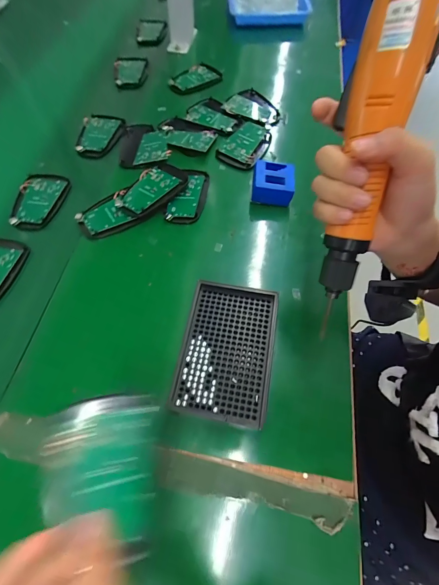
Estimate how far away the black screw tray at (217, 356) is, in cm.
29.7
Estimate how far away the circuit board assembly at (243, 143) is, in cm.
45.0
